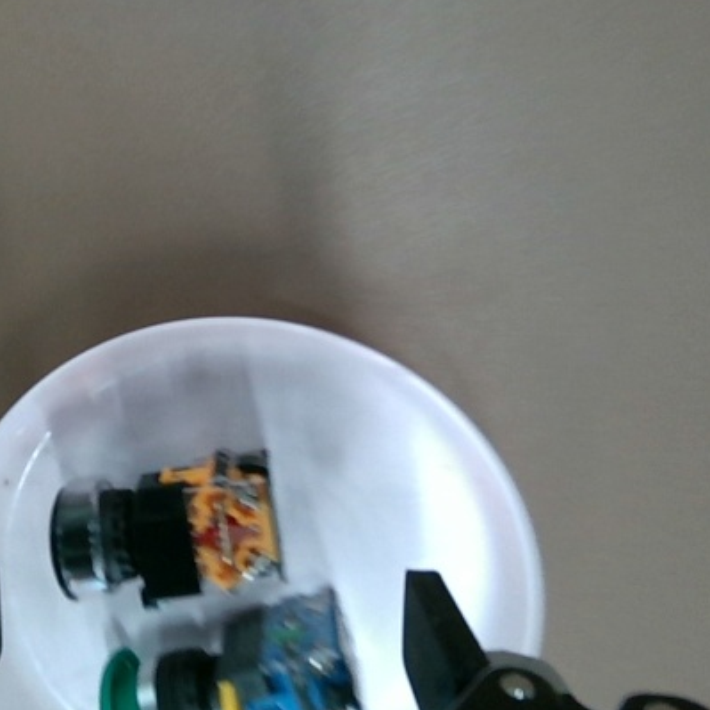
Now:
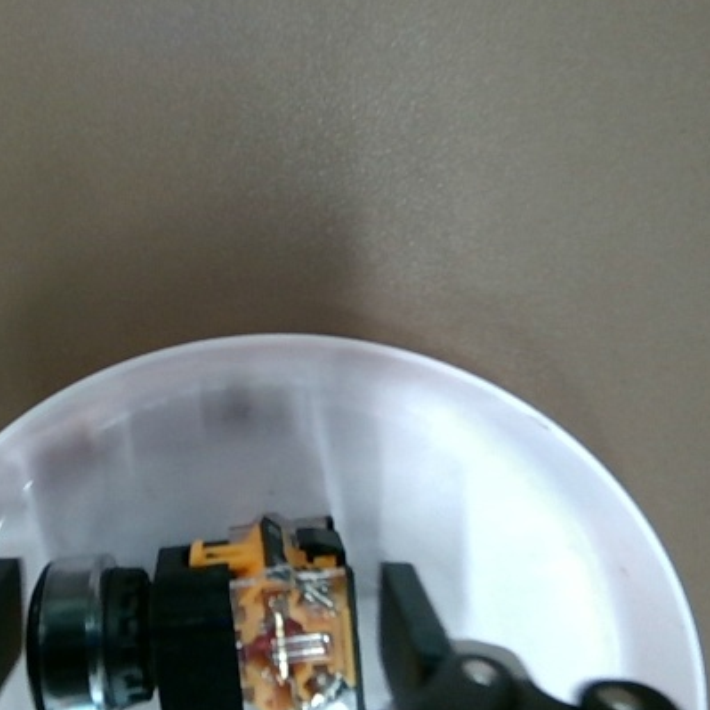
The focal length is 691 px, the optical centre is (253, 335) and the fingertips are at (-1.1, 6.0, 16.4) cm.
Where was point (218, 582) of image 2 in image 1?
[177, 491]
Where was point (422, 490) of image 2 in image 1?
[331, 428]
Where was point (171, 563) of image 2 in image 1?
[148, 482]
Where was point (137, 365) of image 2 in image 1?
[120, 342]
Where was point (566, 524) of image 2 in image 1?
[434, 447]
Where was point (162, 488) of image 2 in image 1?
[144, 430]
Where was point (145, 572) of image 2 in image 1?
[129, 489]
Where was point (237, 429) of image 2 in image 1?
[196, 387]
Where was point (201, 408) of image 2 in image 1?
[170, 373]
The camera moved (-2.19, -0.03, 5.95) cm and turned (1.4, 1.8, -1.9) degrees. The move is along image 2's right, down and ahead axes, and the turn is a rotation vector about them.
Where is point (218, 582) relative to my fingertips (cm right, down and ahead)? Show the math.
Match in image 1: (177, 491)
Lens distortion: small
Corrected for the turn = (177, 491) rotated by (-1.4, -1.8, 1.9) degrees = (149, 507)
Shift in y = 507 − 582 = -75 px
Pixels from centre = 507 − 335 = 172 px
Depth = (focal length × move down − pixels from centre × move ahead) / shift = (691 × (-0.03) − 172 × 5.95) / (-75) = (-20.73 − 1023.4) / (-75) = -1044.13 / (-75) = 13.9 cm
Right of the camera = (x − centre x) × depth / focal length = (218 − 253) × 13.9 / 691 = -0.7 cm
Down from the camera = (y − centre y) × depth / focal length = (582 − 335) × 13.9 / 691 = 5.0 cm
Offset = (right, down, depth) − fingertips = (-0.7, 5.0, 13.9) − (-1.1, 6.0, 16.4) = (0.4, -1.0, -2.5) cm
Is that point where the fingertips would close? maybe
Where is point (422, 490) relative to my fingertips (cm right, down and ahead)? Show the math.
Match in image 1: (331, 428)
Lens distortion: small
Corrected for the turn = (331, 428) rotated by (-1.4, -1.8, 1.9) degrees = (306, 447)
Shift in x = 306 − 422 = -116 px
Pixels from centre = 306 − 253 = 53 px
Depth = (focal length × move right − pixels from centre × move ahead) / shift = (691 × (-2.19) − 53 × 5.95) / (-116) = (-1513.29 − 315.35) / (-116) = -1828.64 / (-116) = 15.8 cm
Right of the camera = (x − centre x) × depth / focal length = (422 − 253) × 15.8 / 691 = 3.9 cm
Down from the camera = (y − centre y) × depth / focal length = (490 − 335) × 15.8 / 691 = 3.5 cm
Offset = (right, down, depth) − fingertips = (3.9, 3.5, 15.8) − (-1.1, 6.0, 16.4) = (5.0, -2.5, -0.6) cm
Is that point where the fingertips would close? no
